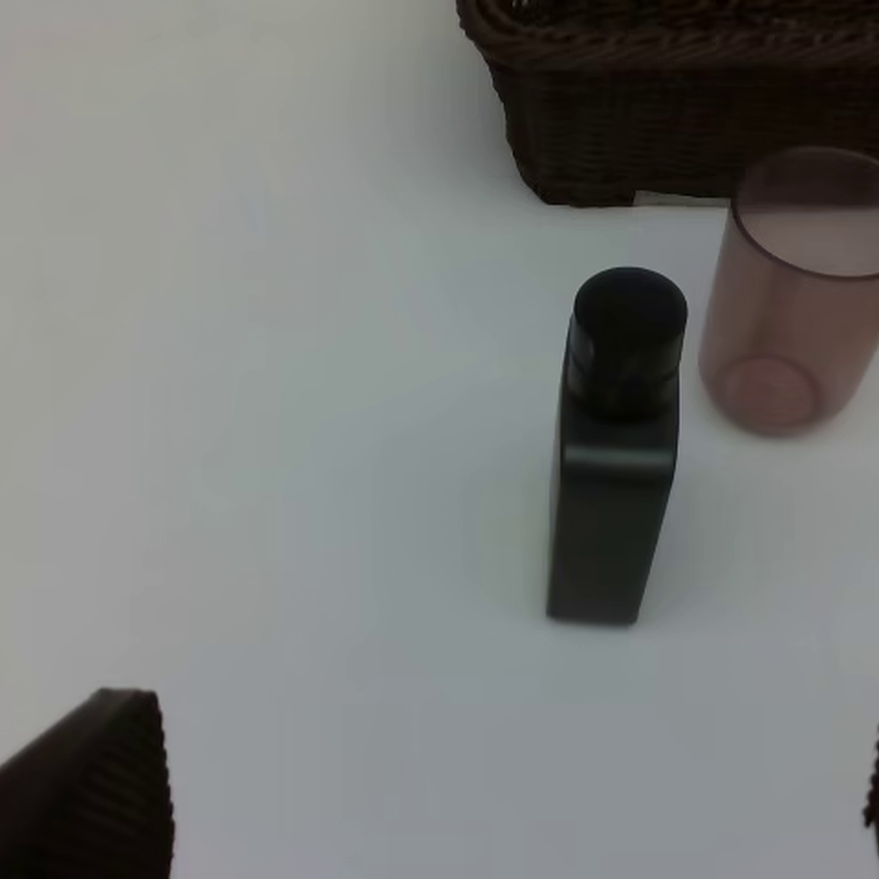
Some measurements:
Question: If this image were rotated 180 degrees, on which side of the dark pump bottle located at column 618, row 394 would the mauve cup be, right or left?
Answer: Left.

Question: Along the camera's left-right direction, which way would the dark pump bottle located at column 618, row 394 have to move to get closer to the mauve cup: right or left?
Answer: Right.

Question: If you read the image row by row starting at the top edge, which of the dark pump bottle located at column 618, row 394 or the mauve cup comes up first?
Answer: The mauve cup.

